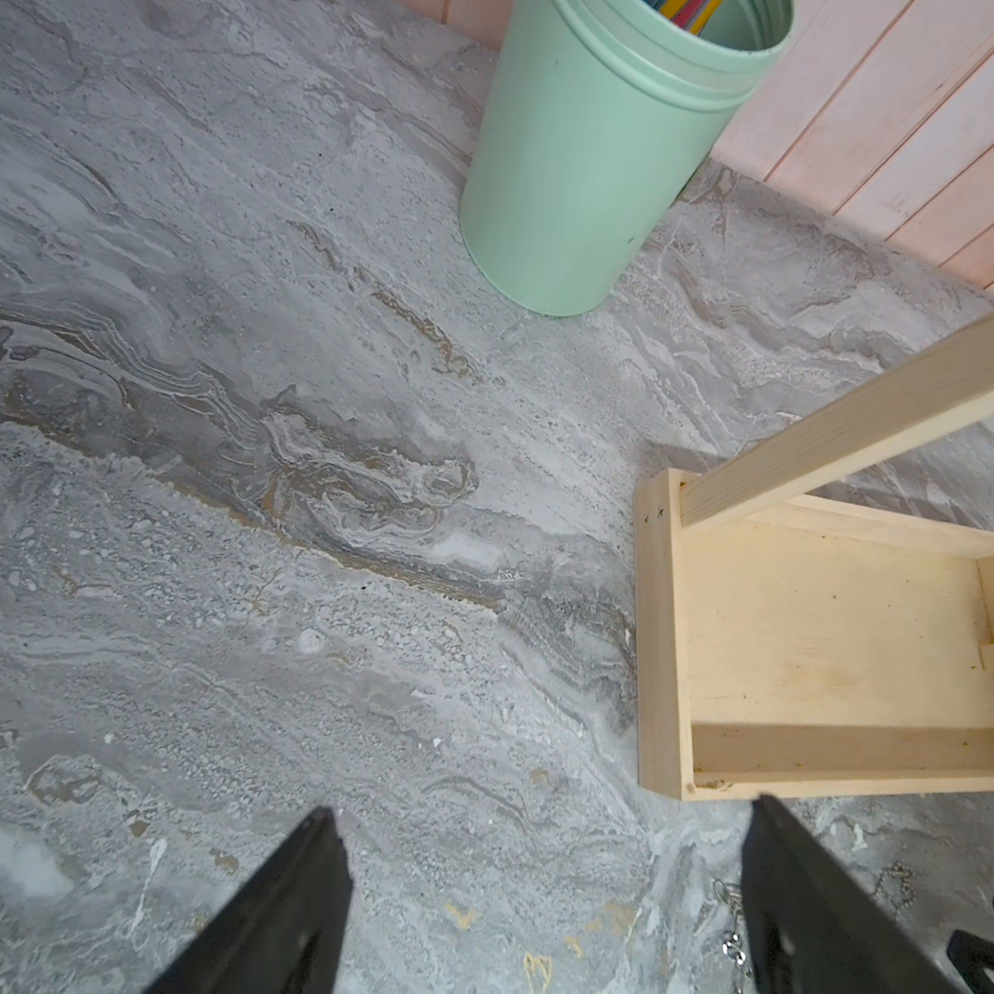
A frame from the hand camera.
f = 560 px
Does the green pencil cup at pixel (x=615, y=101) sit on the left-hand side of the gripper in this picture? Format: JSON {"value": false}
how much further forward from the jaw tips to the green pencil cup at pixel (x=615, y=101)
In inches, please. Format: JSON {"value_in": 7.4}
